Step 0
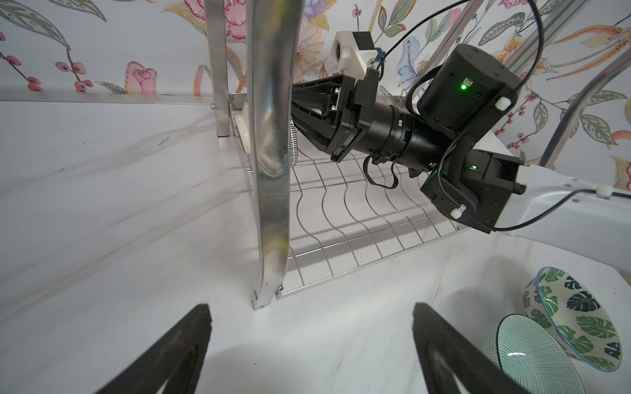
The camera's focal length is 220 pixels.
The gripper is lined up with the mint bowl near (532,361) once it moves 32.6cm to the right and 26.7cm down.
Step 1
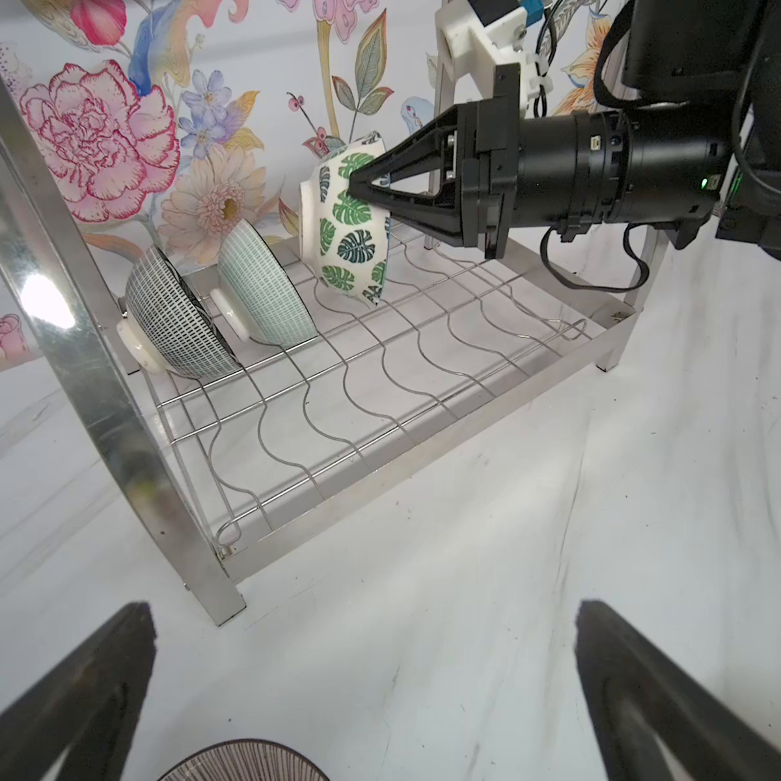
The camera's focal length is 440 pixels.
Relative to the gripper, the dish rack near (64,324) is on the left.
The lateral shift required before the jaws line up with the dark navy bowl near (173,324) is 13.4cm to the left.
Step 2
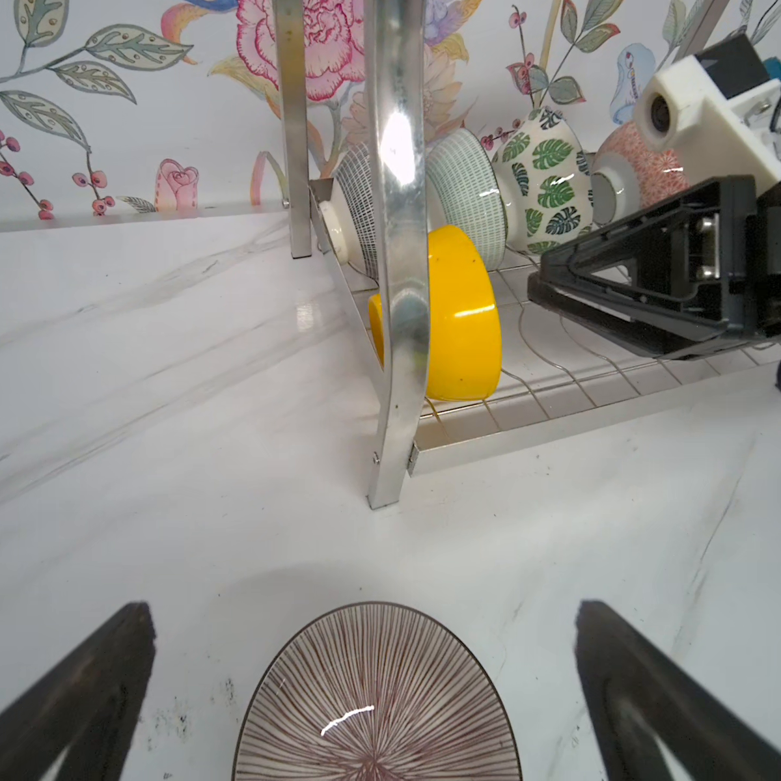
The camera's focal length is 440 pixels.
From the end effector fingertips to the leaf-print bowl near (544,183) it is 35.1cm.
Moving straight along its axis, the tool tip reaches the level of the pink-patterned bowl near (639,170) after 35.5cm.
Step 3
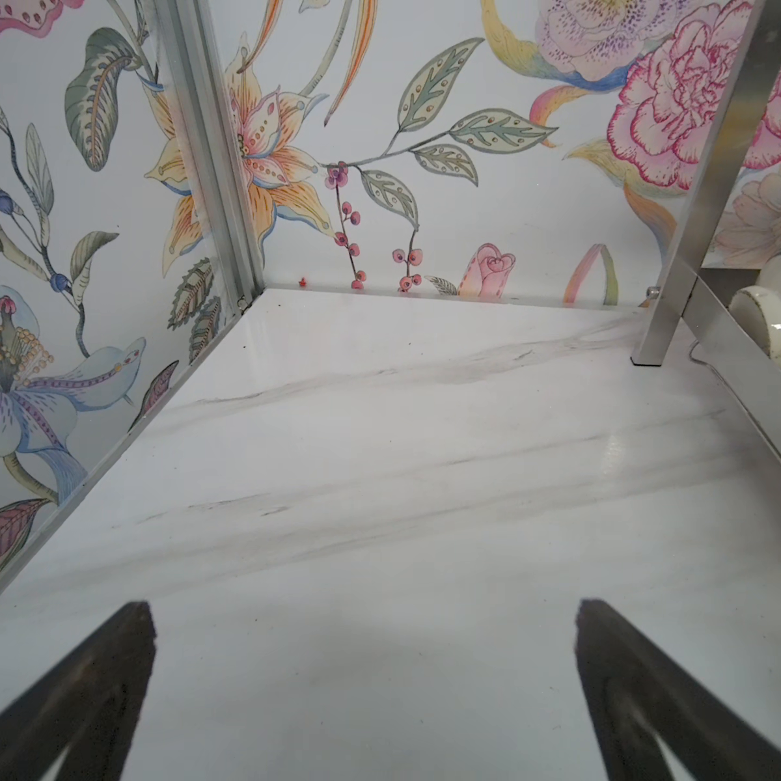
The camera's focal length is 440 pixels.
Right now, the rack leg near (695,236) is 31.3cm from the gripper tips.
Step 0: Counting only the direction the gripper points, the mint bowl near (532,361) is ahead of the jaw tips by 12.0cm.
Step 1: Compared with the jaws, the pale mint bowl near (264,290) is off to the left.
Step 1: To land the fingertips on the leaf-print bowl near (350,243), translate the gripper 0.7cm to the left, 3.1cm up and 24.4cm forward.
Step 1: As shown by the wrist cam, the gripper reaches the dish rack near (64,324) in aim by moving up.
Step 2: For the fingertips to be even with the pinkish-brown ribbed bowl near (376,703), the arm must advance 6.9cm.
